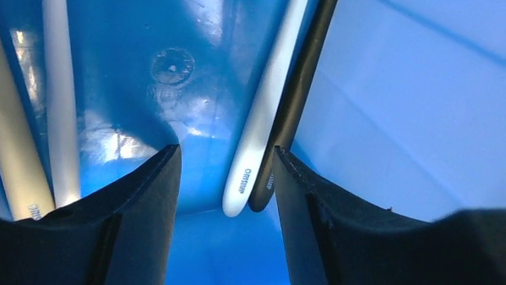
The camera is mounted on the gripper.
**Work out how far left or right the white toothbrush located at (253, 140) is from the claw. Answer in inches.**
It's 0.5 inches right.

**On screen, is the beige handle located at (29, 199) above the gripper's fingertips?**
No.

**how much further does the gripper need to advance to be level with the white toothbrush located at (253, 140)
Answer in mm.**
Roughly 8 millimetres ahead of the tips.

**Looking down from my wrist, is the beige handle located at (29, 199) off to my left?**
yes

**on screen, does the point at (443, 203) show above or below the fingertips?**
The point at (443, 203) appears below the fingertips in the picture.

